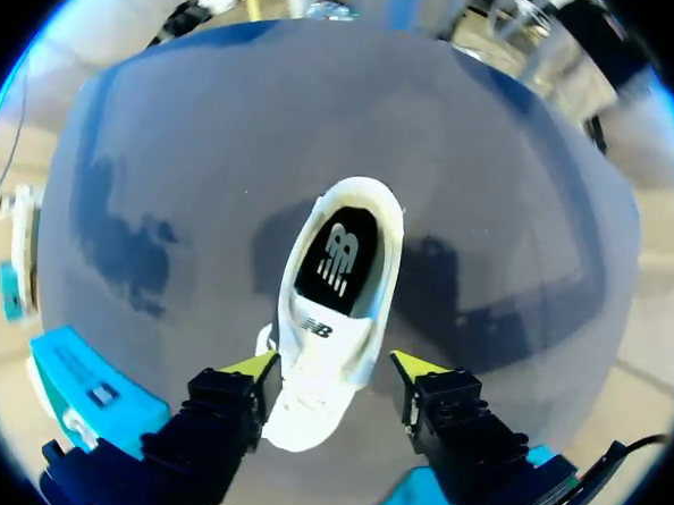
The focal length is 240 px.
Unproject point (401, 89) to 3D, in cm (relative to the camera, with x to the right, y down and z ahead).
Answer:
(7.8, -20.0, 23.6)

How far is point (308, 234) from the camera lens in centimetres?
16.1

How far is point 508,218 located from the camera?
0.238 m

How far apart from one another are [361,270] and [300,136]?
159 mm

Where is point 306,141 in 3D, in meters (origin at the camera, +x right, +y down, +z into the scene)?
(-0.032, -0.121, 0.240)

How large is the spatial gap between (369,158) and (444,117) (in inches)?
4.51

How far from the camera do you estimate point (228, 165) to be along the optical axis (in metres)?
0.243

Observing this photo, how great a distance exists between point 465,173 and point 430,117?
78 mm

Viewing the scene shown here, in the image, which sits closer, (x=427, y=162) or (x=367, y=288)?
(x=367, y=288)

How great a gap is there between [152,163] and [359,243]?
0.991ft

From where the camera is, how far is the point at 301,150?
0.790 feet

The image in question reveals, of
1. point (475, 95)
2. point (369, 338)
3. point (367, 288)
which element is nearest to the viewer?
point (369, 338)

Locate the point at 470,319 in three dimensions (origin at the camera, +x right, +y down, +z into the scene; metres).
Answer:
(0.156, 0.077, 0.242)

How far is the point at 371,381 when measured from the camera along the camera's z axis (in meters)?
0.246

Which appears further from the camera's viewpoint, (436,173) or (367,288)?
(436,173)

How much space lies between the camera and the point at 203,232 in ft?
0.804

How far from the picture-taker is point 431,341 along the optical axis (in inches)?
9.57

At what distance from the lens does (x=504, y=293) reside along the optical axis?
0.240 meters

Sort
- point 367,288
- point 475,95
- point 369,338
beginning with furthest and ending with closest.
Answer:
point 475,95
point 367,288
point 369,338

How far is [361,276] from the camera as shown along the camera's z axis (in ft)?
0.681

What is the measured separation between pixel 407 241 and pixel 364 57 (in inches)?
9.73

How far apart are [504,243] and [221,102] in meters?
0.395

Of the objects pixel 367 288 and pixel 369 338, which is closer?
pixel 369 338
